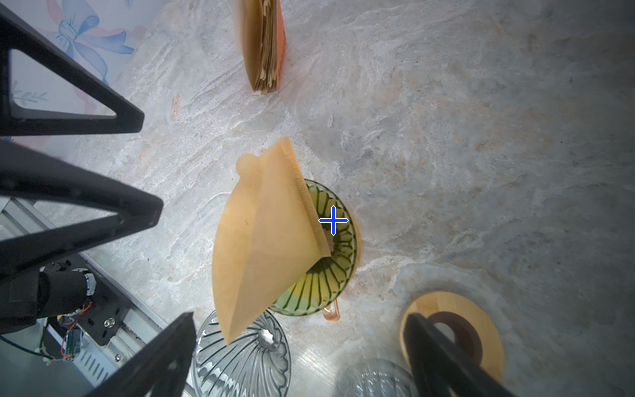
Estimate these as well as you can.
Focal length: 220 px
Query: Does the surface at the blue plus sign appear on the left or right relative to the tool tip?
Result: right
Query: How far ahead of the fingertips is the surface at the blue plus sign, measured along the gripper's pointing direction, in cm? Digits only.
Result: 8.9
